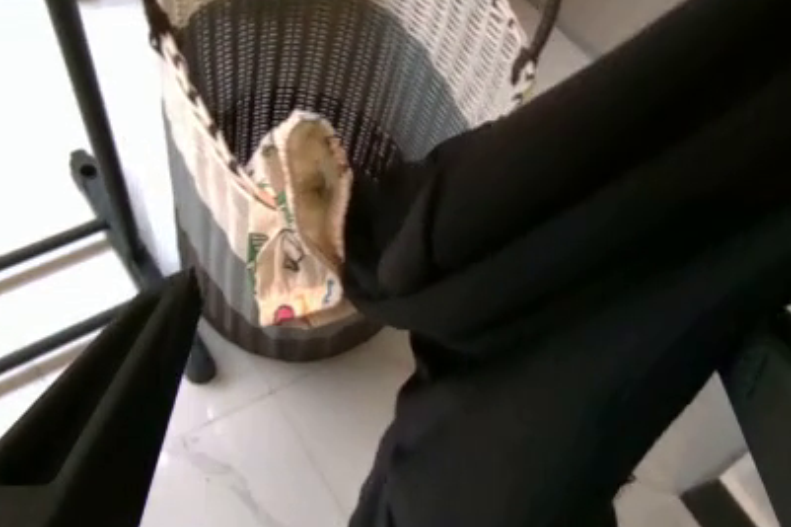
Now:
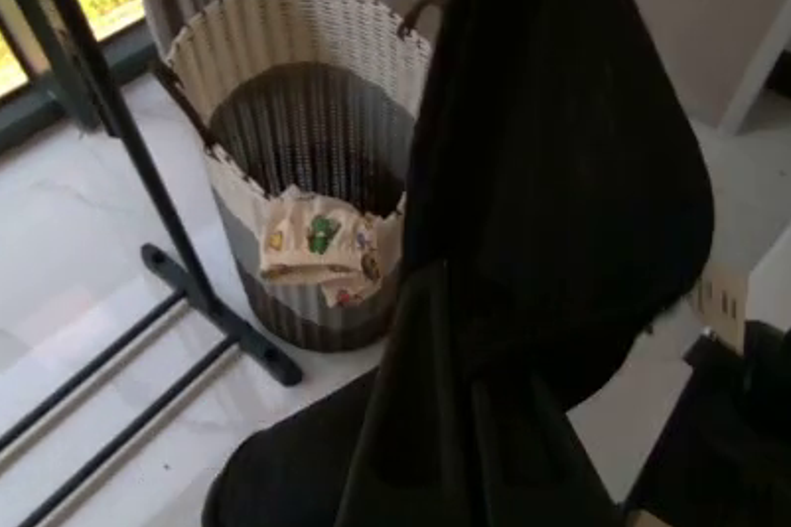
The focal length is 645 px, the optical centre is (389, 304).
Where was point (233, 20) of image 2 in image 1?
out of view
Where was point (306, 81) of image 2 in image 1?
[336, 13]
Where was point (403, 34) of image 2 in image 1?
out of view
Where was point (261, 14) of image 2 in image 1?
out of view
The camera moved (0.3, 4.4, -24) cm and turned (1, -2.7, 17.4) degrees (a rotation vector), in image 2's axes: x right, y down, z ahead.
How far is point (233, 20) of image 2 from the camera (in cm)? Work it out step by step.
Match in image 1: out of view, so can't triangulate
Depth: about 92.9 cm
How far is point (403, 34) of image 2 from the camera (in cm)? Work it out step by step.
Match in image 1: out of view, so can't triangulate
Depth: about 86.5 cm
